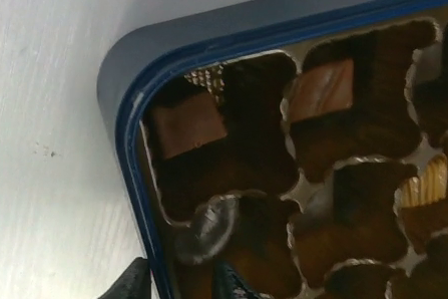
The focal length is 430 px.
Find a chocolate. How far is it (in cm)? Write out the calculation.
Position in the image: (322, 95)
Edges: (315, 67), (326, 113)
Apparent size = √((326 − 315)² + (113 − 67)²) = 47 px
Actual size ≈ 1.6 cm
Depth = focal length × actual size ÷ apparent size = 430 × 1.6 ÷ 47 = 14.6 cm
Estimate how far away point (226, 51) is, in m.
0.104
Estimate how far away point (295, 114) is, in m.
0.145
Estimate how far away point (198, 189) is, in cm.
13.4
